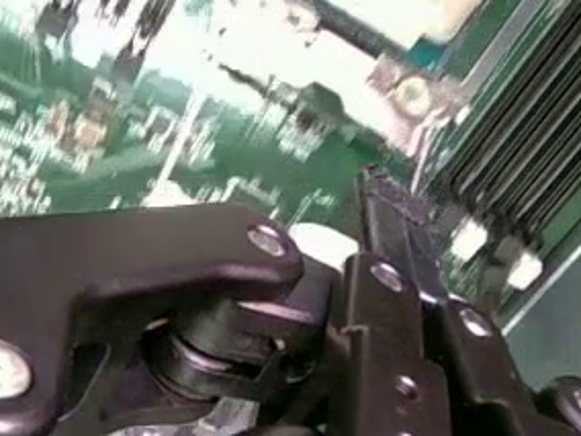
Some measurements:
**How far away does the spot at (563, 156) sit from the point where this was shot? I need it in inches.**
9.2 in.

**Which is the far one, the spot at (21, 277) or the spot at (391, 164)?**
The spot at (391, 164).

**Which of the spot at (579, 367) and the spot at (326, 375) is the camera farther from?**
The spot at (579, 367).

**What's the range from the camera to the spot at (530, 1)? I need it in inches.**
8.4 in.

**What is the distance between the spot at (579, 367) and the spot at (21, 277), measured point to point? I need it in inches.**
6.9 in.

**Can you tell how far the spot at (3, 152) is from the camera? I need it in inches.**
9.4 in.

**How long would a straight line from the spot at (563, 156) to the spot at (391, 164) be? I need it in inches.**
1.9 in.

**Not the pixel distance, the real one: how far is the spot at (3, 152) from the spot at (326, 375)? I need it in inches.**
6.6 in.

